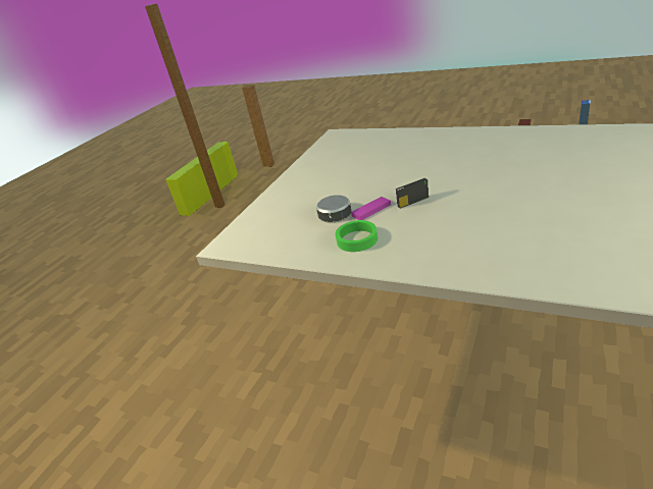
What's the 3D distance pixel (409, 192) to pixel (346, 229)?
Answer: 18.7cm
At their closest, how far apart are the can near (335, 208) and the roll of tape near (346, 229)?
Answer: 5.1cm
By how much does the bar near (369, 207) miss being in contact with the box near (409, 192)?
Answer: 2.0cm
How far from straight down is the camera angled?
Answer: 57°
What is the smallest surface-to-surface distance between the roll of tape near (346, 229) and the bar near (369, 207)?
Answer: 3.5cm
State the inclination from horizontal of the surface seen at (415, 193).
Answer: 90°
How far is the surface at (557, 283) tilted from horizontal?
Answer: 0°
